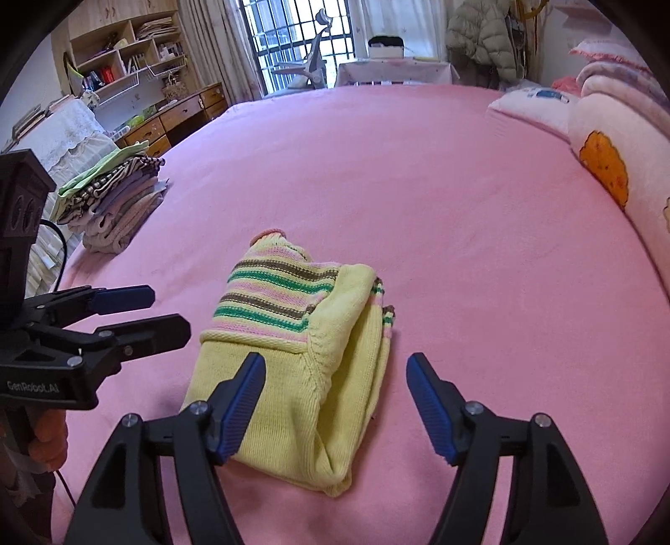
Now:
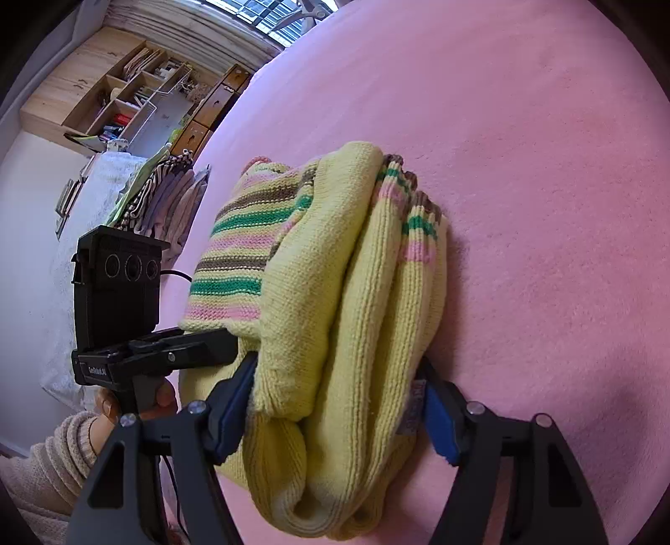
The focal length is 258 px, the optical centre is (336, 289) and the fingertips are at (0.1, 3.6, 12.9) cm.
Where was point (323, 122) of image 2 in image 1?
[314, 217]
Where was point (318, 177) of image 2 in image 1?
[339, 277]
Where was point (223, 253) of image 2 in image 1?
[253, 295]
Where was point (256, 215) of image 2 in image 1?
[282, 279]
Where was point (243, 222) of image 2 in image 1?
[271, 279]
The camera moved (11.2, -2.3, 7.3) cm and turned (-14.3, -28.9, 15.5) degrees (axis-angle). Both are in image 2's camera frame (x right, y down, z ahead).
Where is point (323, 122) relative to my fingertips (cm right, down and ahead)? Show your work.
Match in image 1: (314, 217)
Lens distortion: large, but it has little effect on this depth
With the camera's turn undone = (314, 217) rotated by (14.3, 28.9, -15.5) degrees = (422, 122)
Disparity in x = 422 − 323 = 99 px
Pixels from centre = 422 − 336 = 86 px
Depth = (focal length × move right − pixels from centre × move ahead) / disparity = (258 × 11.2 − 86 × 7.3) / 99 = (2889.6 − 627.8) / 99 = 2261.8 / 99 = 22.8 cm
Right of the camera ≈ -1.3 cm
Down from the camera ≈ -17.4 cm
Offset = (right, down, depth) − fingertips = (-1.3, -17.4, 22.8) − (0.1, 3.6, 12.9) = (-1.4, -21.0, 9.9) cm
Would closing now pinch that exact spot? no
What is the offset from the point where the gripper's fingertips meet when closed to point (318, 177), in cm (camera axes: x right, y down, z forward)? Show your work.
Match in image 1: (339, 277)
Lens distortion: small
With the camera's turn undone = (339, 277) rotated by (14.3, 28.9, -15.5) degrees = (471, 182)
Disparity in x = 471 − 318 = 153 px
Pixels from centre = 471 − 336 = 135 px
Depth = (focal length × move right − pixels from centre × move ahead) / disparity = (258 × 11.2 − 135 × 7.3) / 153 = (2889.6 − 985.5) / 153 = 1904.1 / 153 = 12.4 cm
Right of the camera ≈ -0.9 cm
Down from the camera ≈ -5.7 cm
Offset = (right, down, depth) − fingertips = (-0.9, -5.7, 12.4) − (0.1, 3.6, 12.9) = (-1.0, -9.3, -0.5) cm
Would closing now pinch that exact spot? no
